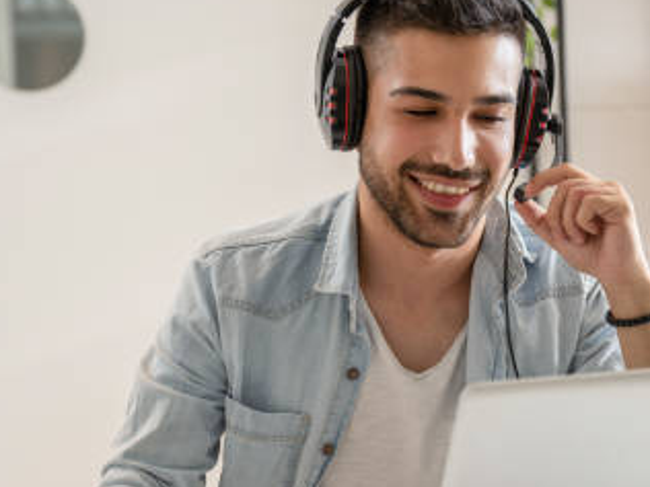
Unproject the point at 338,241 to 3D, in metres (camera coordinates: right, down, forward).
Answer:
(0.02, 0.00, 1.81)

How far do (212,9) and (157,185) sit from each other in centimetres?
37

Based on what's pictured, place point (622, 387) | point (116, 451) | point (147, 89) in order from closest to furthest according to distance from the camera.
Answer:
point (622, 387) → point (116, 451) → point (147, 89)

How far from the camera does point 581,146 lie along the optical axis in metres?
2.94

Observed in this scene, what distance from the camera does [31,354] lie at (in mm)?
2873

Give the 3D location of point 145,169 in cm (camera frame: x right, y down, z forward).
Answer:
(-36, -15, 288)

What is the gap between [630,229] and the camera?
1657 millimetres

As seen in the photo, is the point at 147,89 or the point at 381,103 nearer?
the point at 381,103

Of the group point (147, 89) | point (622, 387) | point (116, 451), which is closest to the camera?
point (622, 387)

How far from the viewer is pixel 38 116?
286 centimetres

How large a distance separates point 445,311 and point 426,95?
0.95ft

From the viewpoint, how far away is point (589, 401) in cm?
99

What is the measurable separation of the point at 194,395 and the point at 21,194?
127cm

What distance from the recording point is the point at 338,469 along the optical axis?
1.73 meters

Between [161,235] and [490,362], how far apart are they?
1.26m

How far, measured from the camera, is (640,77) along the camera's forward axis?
2940 mm

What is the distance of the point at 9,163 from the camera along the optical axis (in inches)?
113

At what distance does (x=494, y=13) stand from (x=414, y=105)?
0.50 feet

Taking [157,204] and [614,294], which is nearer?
[614,294]

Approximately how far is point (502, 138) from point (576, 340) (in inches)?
11.2

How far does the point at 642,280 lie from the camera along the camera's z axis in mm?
1659

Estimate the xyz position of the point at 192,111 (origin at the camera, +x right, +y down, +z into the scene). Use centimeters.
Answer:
(-26, -26, 289)

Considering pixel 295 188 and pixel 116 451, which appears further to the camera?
pixel 295 188
